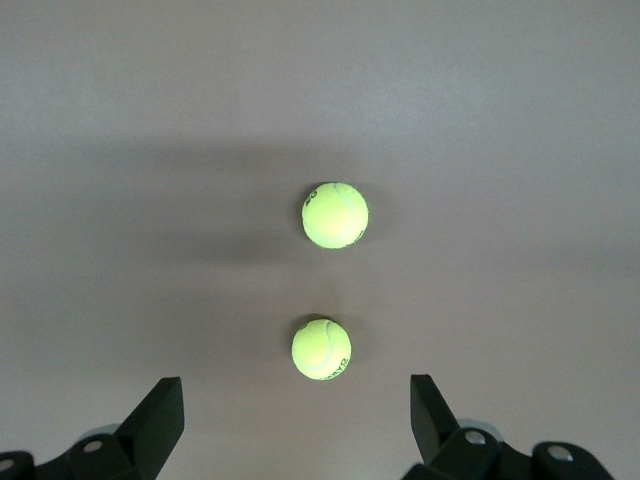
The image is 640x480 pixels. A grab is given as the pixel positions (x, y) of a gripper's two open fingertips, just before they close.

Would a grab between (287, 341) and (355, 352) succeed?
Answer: Yes

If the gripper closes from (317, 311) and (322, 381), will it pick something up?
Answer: Yes

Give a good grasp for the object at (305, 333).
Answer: [[284, 344], [359, 347]]

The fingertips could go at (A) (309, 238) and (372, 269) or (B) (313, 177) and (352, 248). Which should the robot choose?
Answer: B

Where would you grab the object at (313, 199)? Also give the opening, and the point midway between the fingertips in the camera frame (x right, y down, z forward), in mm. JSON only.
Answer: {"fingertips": [[292, 215], [377, 210]], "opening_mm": 87, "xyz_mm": [13, -29, 397]}

